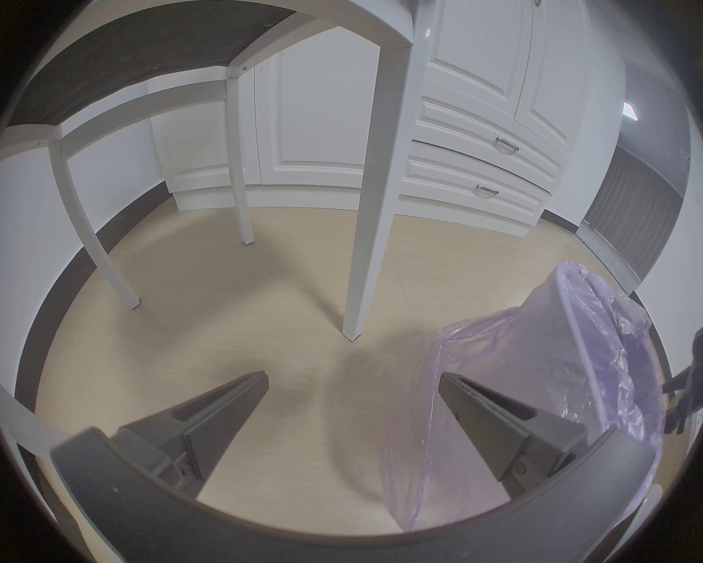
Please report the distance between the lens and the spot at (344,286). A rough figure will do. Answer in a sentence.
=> The spot at (344,286) lies at roughly 396 millimetres from the camera.
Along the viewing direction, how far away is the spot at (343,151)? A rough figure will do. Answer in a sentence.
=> Judging by eye, the spot at (343,151) is 496 millimetres from the camera.
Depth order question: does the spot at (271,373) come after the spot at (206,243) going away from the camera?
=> No
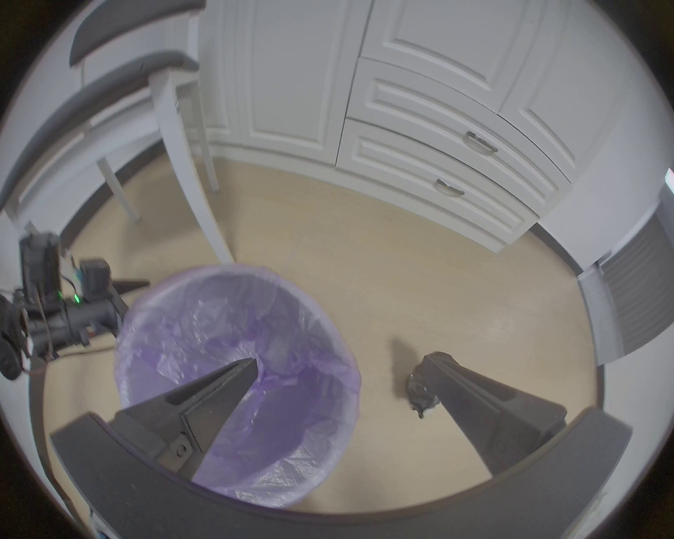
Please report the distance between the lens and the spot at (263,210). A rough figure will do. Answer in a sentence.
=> The spot at (263,210) lies at roughly 545 millimetres from the camera.
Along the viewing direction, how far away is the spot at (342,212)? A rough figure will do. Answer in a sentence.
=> Judging by eye, the spot at (342,212) is 599 millimetres from the camera.
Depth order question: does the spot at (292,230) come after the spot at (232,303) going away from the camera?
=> Yes
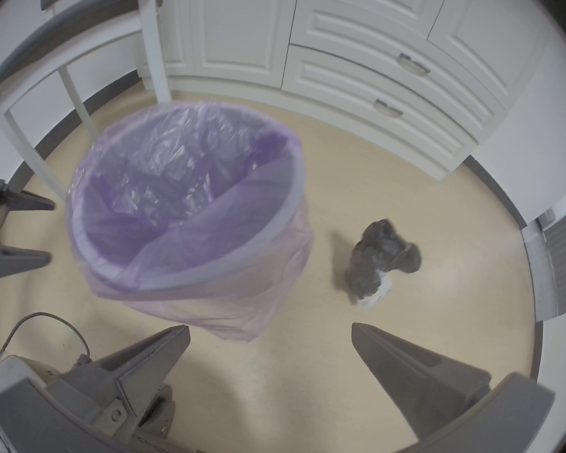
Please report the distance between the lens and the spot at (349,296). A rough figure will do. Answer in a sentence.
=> The spot at (349,296) lies at roughly 355 millimetres from the camera.
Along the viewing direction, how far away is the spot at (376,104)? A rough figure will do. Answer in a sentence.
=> Judging by eye, the spot at (376,104) is 538 millimetres from the camera.
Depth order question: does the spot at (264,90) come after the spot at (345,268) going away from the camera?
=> Yes
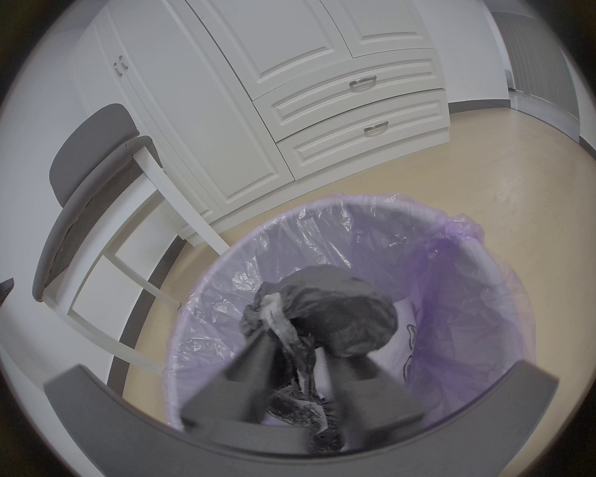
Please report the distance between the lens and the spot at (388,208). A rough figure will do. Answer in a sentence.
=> The spot at (388,208) lies at roughly 107 millimetres from the camera.
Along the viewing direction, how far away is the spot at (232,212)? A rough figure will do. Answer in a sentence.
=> Judging by eye, the spot at (232,212) is 795 millimetres from the camera.
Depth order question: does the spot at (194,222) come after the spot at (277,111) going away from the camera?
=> No
